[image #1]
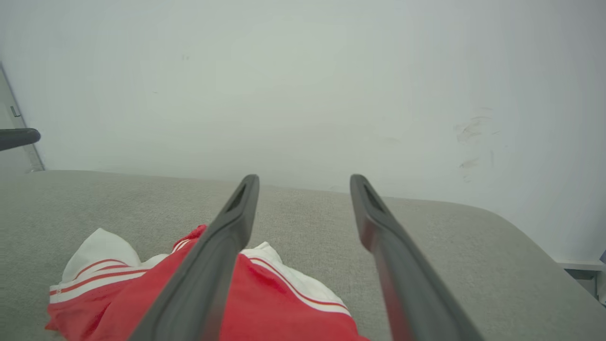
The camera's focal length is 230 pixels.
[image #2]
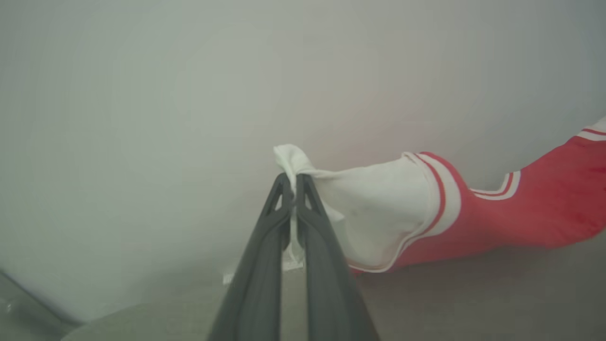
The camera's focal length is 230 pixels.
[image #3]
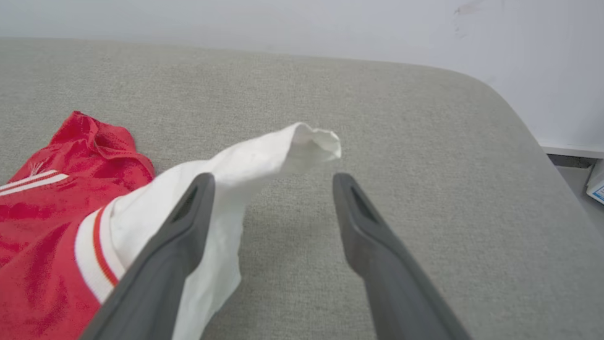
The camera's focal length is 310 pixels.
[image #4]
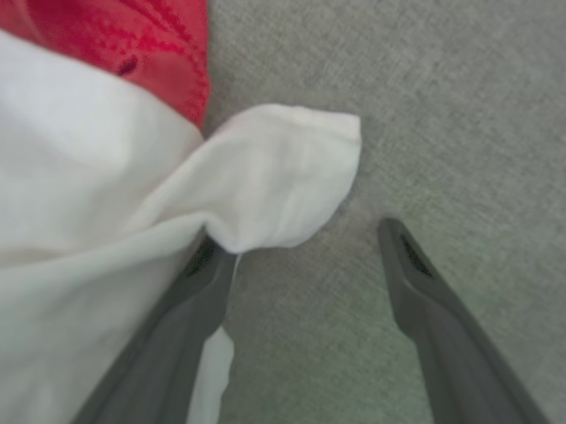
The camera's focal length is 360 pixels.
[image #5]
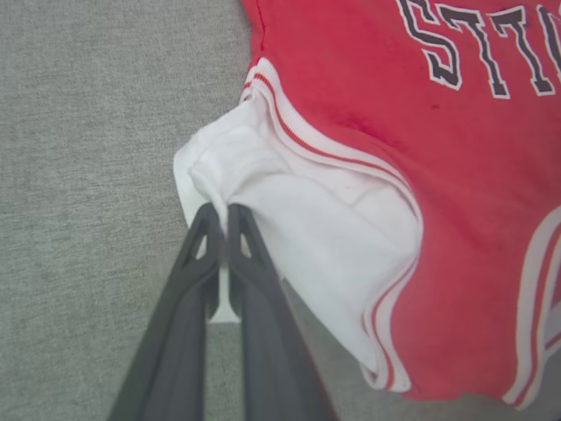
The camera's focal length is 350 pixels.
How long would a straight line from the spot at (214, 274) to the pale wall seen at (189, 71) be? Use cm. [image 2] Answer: It's about 40 cm.
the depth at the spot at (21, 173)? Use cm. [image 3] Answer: 20 cm from the camera.
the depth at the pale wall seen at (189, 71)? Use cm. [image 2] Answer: That's 31 cm.
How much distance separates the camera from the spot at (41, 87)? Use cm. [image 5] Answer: About 14 cm.
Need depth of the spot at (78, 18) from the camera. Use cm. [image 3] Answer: Approximately 53 cm.
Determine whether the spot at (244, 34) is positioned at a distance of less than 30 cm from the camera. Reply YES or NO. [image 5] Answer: YES
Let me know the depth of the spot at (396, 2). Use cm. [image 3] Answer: Its depth is about 53 cm.
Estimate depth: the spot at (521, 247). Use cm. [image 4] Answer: The camera is 11 cm from the spot at (521, 247).
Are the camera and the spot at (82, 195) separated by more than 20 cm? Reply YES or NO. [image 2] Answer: YES
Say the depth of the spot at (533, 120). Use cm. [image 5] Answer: 20 cm or so.
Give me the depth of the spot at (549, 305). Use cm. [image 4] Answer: Depth: 11 cm.
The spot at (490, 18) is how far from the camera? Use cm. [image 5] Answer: About 22 cm from the camera.
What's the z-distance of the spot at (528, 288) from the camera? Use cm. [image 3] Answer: Roughly 23 cm from the viewpoint.
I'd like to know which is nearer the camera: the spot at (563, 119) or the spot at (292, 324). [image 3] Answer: The spot at (292, 324) is closer.
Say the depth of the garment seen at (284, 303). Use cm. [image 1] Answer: The depth is 18 cm.
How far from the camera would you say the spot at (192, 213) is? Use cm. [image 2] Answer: Close to 41 cm.
